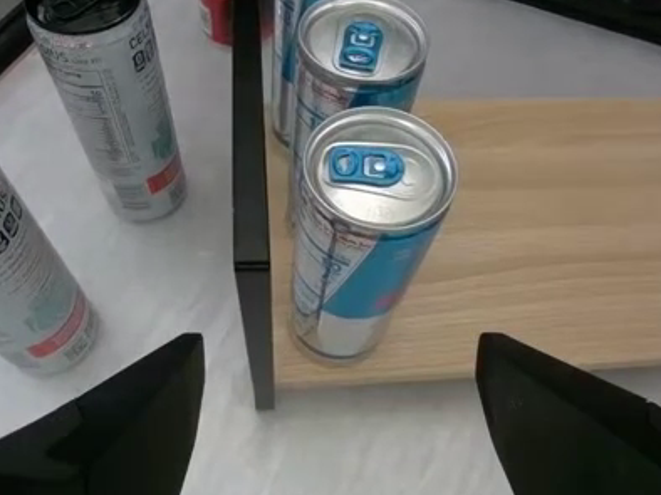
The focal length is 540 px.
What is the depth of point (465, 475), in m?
0.306
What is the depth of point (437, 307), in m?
0.299
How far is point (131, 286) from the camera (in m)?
0.356
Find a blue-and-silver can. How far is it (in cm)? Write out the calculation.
Position in the image: (379, 165)
Endpoints: (298, 203), (418, 263)
Apparent size = √((418 − 298)² + (263 − 203)²) = 134 px
Actual size ≈ 4.8 cm
Distance = focal length × actual size ÷ apparent size = 540 × 4.8 ÷ 134 = 19.3 cm
